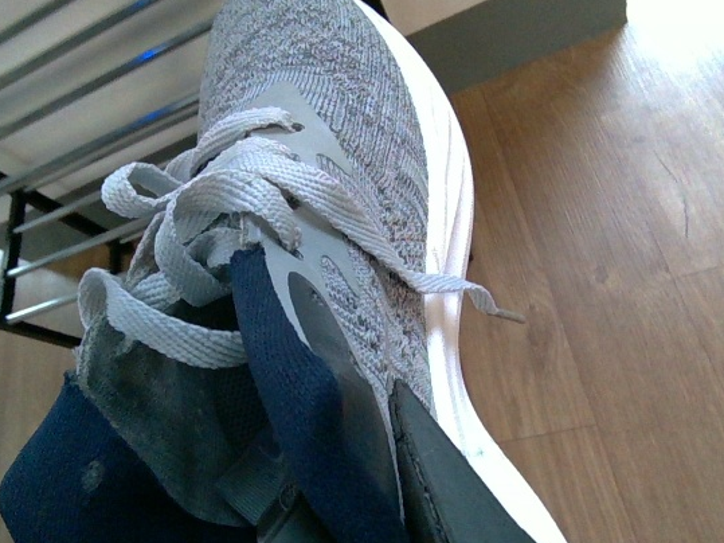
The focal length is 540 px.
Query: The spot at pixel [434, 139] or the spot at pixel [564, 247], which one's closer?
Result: spot at pixel [434, 139]
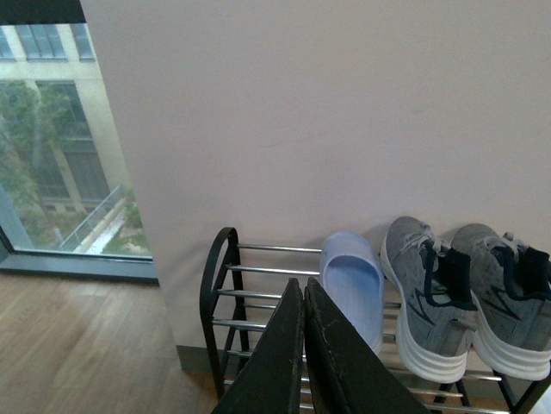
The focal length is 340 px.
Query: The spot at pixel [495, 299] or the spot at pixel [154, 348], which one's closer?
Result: spot at pixel [495, 299]
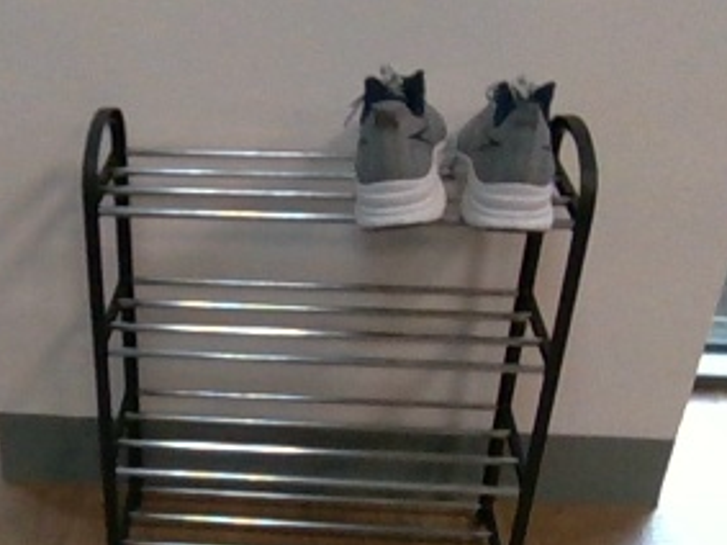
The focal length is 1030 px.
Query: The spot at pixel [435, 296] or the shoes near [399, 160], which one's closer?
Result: shoes near [399, 160]
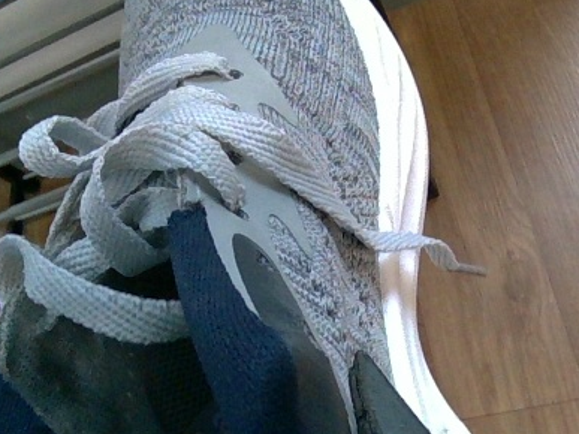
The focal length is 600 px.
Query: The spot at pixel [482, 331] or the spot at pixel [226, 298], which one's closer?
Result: spot at pixel [226, 298]
